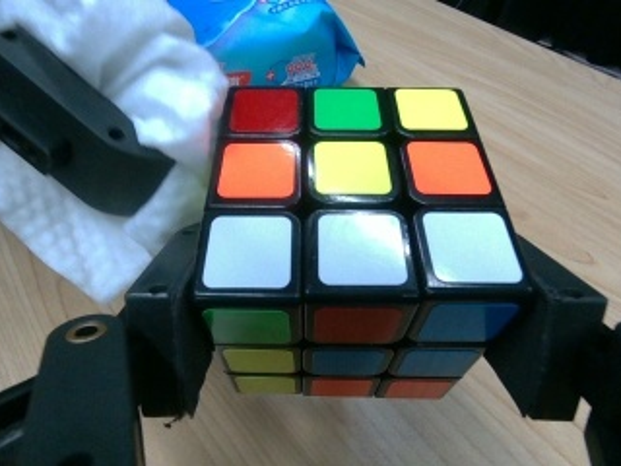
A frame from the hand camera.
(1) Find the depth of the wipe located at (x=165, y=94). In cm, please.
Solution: 9 cm
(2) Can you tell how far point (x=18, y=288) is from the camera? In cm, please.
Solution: 18 cm
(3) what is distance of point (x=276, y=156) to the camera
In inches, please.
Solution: 3 in
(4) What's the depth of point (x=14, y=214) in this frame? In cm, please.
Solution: 9 cm
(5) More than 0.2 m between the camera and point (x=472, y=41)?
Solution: Yep
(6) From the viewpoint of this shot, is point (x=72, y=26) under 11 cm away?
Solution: Yep
